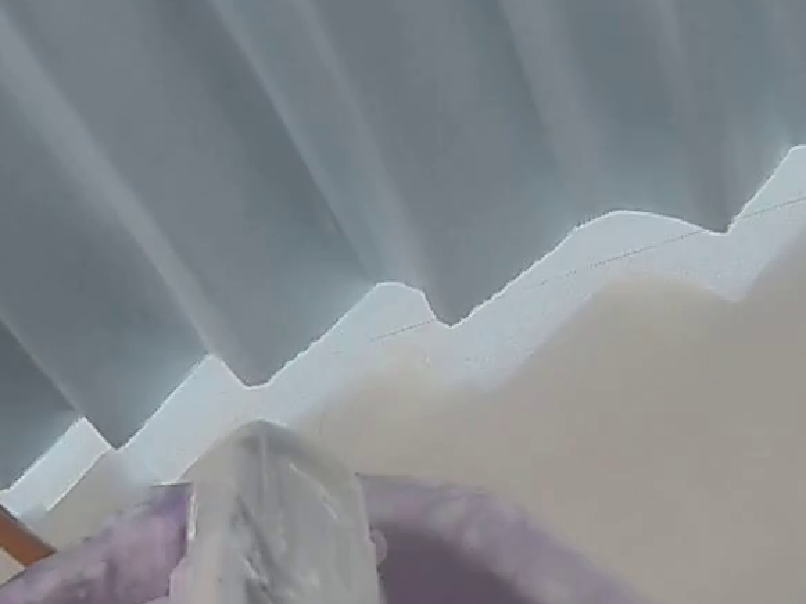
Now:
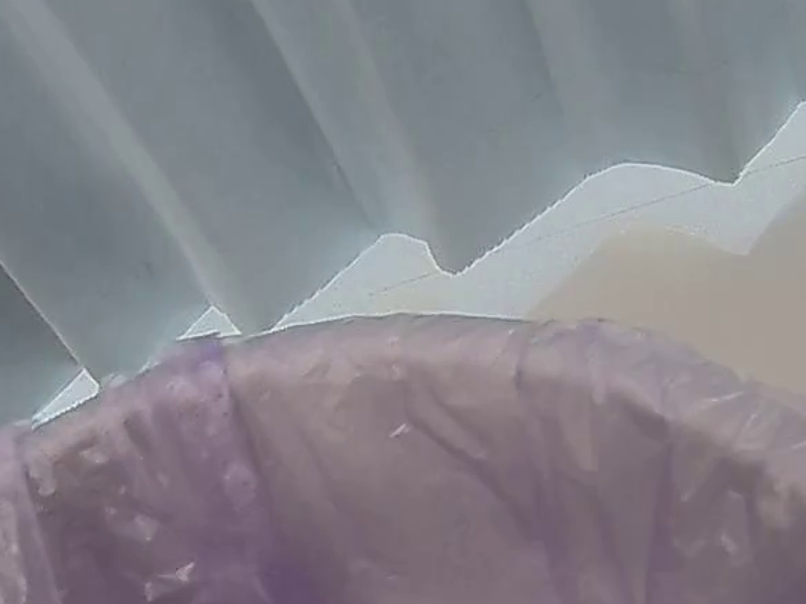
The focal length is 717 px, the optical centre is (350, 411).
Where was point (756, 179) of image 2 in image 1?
[748, 226]
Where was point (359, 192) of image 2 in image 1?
[355, 244]
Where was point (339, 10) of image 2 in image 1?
[331, 69]
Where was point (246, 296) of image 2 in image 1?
[244, 346]
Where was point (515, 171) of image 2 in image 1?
[508, 222]
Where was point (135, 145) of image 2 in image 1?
[131, 202]
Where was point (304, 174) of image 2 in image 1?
[299, 226]
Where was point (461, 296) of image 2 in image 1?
[456, 345]
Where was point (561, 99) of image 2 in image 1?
[553, 149]
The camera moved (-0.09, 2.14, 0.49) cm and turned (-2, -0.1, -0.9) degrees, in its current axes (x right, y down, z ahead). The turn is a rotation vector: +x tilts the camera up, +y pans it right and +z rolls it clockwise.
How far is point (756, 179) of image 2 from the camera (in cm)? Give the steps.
Same point in image 1: (748, 226)
Lens distortion: too large to triangulate
Depth by eye ≈ 47.9 cm
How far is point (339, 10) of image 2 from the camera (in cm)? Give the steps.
Same point in image 1: (331, 69)
Lens distortion: too large to triangulate
Depth by eye ≈ 42.1 cm
